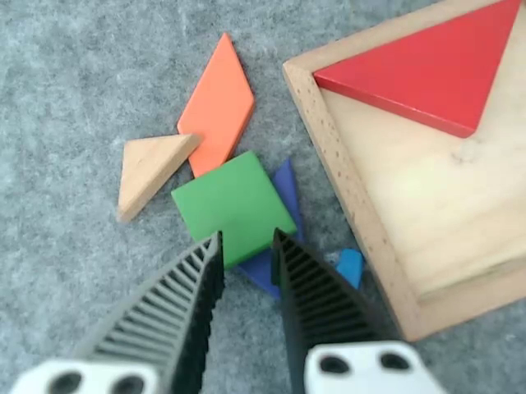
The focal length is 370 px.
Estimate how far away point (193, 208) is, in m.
0.138
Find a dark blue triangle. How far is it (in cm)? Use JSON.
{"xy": [287, 190], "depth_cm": 14.7}
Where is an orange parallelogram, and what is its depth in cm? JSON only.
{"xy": [217, 107], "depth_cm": 15.7}
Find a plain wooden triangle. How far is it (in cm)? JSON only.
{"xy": [148, 168], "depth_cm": 15.3}
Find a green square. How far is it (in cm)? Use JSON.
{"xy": [233, 205], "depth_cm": 13.7}
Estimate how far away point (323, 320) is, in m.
0.091
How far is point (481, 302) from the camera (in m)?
0.134
